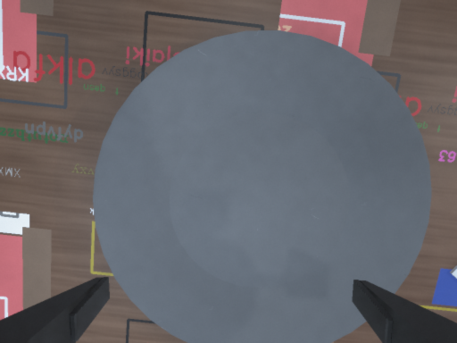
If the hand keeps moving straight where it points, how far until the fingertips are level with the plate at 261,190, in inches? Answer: 3.9
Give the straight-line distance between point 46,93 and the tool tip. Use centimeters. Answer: 19.9
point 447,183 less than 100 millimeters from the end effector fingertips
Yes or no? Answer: no
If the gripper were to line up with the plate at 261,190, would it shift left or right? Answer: right
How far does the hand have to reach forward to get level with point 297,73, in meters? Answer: 0.088
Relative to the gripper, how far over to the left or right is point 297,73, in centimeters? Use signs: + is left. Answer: -4.7
